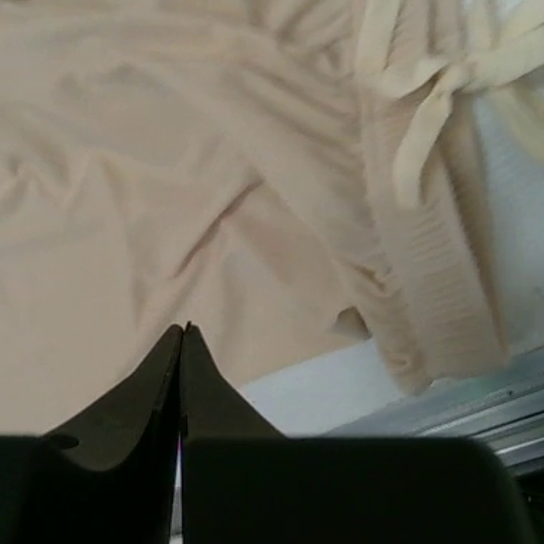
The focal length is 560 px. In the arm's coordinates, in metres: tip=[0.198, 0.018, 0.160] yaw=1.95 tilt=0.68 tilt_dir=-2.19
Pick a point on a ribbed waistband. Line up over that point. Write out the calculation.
Ribbed waistband: pixel (435, 251)
Spot straight below the gripper: (305, 226)
Error right in the picture ~ 0.058 m
Error up in the picture ~ -0.001 m
Picture right, in the arm's axes = (cos(yaw), sin(yaw)) = (cos(1.95), sin(1.95)) = (-0.370, 0.929)
Picture up, in the arm's axes = (-sin(yaw), cos(yaw)) = (-0.929, -0.370)
Move = error right * picture right + error up * picture up = 0.058 * (-0.370, 0.929) + (-0.001) * (-0.929, -0.370) = (-0.021, 0.054) m
Target = tip + move = (0.198, 0.018) + (-0.021, 0.054) = (0.177, 0.072) m
Length of the move = sqrt((-0.021)**2 + 0.054**2) = 0.058 m
Lined up before the move (within 0.02 m)? 0.058 >= 0.02, so no
